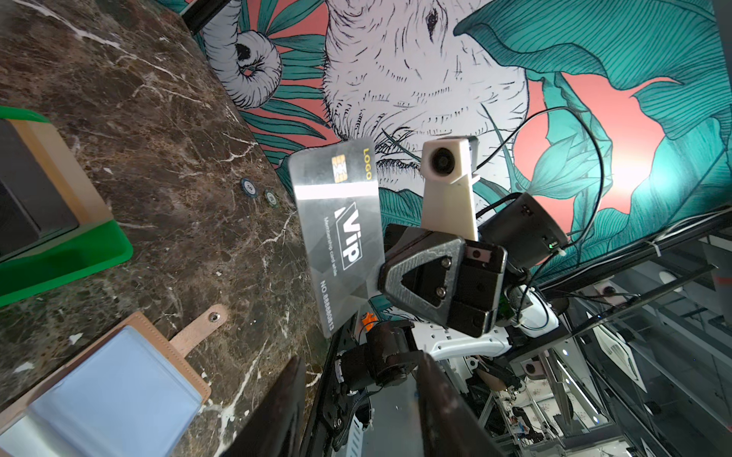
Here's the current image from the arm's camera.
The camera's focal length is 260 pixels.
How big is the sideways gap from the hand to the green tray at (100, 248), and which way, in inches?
left 8 inches
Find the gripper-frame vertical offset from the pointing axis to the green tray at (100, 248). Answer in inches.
down 1 inch
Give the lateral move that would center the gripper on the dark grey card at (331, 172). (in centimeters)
left 1 centimeter
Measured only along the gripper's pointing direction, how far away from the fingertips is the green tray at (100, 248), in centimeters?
12 centimeters
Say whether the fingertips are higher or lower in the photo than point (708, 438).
higher
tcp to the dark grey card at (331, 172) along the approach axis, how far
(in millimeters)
53 millimeters
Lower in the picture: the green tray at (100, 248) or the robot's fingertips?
the robot's fingertips
